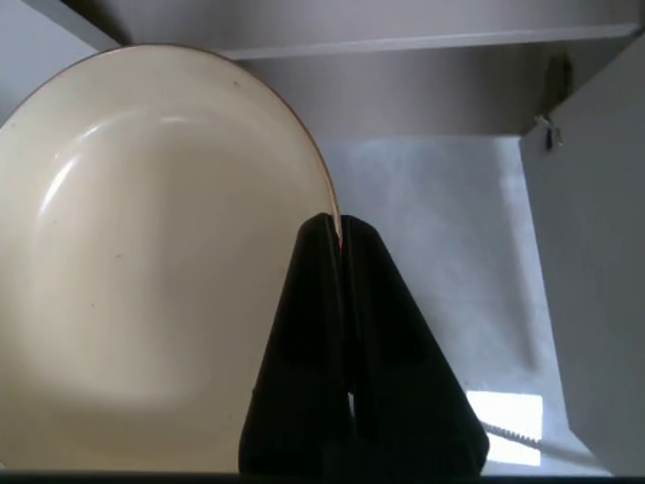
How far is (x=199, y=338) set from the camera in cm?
16.7

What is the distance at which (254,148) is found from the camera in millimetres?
160

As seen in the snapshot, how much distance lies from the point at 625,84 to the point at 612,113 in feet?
0.081

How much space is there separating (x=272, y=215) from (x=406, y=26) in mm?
261

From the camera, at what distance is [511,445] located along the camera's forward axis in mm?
754

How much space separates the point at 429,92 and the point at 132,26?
38.7 cm

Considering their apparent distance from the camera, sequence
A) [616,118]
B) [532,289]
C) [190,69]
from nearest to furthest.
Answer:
[190,69] < [616,118] < [532,289]

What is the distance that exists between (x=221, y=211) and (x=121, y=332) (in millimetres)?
63

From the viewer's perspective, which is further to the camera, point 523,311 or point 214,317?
point 523,311

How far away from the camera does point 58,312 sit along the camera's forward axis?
0.555 feet

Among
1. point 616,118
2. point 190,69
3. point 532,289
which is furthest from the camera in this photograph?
point 532,289

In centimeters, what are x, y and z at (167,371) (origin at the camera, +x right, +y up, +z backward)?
(-6.0, -5.0, -16.6)

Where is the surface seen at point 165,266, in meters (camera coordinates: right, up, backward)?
(-0.063, -0.010, -0.173)

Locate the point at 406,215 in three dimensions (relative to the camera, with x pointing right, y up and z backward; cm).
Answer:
(14.0, 4.5, -74.4)

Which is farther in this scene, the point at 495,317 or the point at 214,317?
the point at 495,317

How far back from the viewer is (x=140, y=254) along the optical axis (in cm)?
17.4

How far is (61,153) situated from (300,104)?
50.2cm

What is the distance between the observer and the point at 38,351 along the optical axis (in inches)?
6.45

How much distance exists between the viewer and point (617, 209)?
1.038ft

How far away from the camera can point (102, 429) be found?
0.512 feet

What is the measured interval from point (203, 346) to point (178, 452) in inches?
1.48

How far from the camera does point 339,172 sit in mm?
752
